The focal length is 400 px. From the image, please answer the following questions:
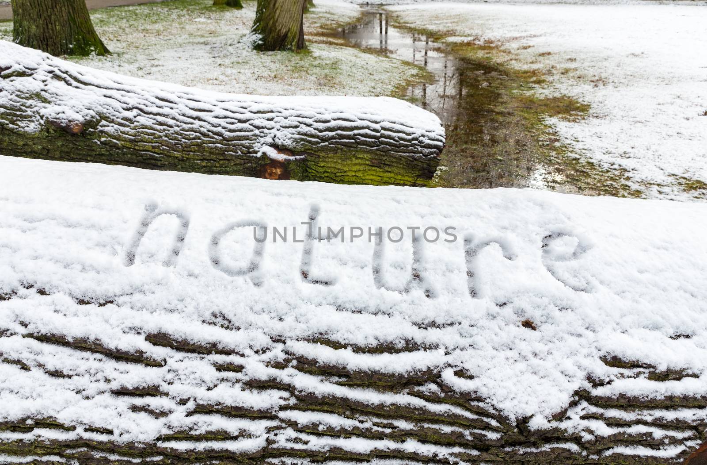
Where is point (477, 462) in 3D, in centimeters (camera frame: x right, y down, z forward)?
(42, 78, 137)

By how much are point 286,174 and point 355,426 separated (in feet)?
5.66

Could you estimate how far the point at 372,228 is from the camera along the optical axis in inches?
65.1

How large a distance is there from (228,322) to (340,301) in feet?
1.30

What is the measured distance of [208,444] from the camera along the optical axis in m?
1.34

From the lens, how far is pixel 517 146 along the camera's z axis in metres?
4.57

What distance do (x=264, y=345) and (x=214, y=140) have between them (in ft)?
5.21

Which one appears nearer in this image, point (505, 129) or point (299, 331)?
point (299, 331)

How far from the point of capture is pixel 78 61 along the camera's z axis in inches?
226

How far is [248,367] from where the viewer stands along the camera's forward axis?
135cm

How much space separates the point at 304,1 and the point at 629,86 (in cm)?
598

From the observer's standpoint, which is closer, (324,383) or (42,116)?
(324,383)

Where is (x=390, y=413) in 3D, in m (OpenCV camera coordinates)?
(0.12, 0.61, 1.36)

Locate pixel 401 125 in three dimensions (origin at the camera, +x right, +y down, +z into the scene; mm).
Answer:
(321, -717, 2689)

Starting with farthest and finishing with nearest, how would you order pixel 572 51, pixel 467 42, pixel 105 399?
pixel 467 42 → pixel 572 51 → pixel 105 399

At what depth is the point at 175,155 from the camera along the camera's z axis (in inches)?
99.2

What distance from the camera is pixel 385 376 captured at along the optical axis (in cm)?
135

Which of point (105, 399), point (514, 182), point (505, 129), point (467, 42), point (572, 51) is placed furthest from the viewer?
point (467, 42)

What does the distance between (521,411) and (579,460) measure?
0.30 metres

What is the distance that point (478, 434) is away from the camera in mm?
1340

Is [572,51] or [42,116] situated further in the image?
[572,51]

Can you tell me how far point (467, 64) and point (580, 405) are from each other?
8575mm

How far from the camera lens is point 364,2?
22453 mm
